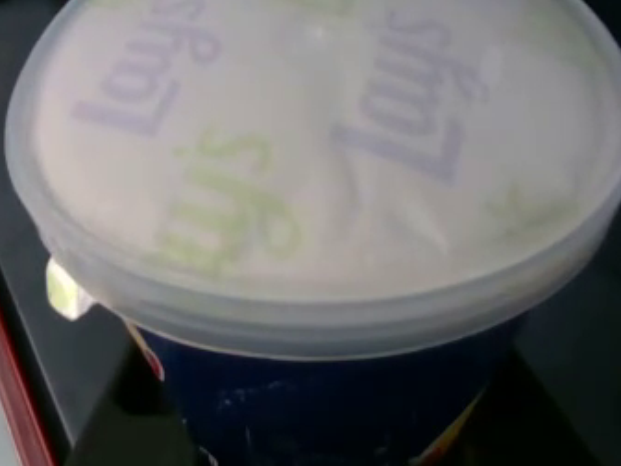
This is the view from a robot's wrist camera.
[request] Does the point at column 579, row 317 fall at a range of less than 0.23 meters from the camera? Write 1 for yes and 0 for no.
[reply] 0
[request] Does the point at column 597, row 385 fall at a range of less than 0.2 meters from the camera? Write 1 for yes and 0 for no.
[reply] 0
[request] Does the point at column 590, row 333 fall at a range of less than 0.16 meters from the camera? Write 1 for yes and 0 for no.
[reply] 0
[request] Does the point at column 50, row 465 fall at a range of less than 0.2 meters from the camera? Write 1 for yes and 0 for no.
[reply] 0
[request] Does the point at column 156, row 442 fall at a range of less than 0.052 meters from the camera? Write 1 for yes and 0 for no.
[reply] 0
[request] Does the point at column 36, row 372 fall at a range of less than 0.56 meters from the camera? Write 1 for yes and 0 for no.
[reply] 1
